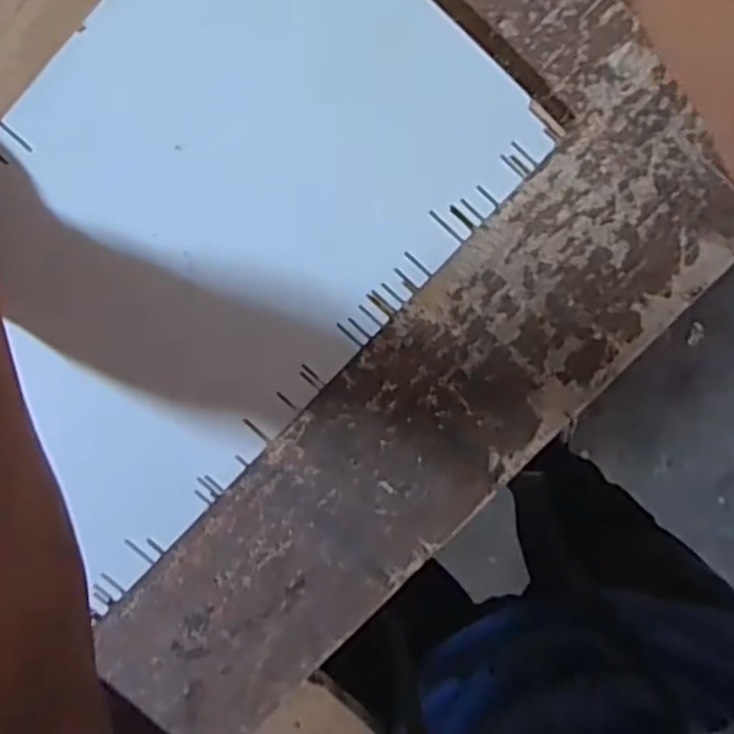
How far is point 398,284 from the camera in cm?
48.0

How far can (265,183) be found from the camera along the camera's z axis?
45.5 centimetres

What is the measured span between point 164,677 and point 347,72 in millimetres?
449

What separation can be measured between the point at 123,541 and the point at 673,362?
3.758 feet

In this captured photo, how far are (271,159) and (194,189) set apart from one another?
0.174 feet

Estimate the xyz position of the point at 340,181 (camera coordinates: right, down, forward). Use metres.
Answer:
(-0.020, -0.122, 0.460)

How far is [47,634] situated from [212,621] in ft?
0.813

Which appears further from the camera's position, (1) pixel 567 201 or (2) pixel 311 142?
(1) pixel 567 201

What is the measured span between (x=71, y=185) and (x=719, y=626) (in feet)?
1.841

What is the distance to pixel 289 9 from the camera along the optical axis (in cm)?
41.5

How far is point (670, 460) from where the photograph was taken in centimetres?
143.2

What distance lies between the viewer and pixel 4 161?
42.5 centimetres

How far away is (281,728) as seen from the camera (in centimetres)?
59.4

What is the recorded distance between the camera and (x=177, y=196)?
446mm

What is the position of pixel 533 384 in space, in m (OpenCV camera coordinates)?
(0.108, 0.005, 0.533)

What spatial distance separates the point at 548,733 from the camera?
47.3 cm

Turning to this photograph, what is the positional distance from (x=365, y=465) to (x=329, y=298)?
127 millimetres

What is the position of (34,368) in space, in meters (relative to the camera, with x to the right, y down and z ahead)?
(-0.220, -0.002, 0.460)

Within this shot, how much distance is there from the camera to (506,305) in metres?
0.513
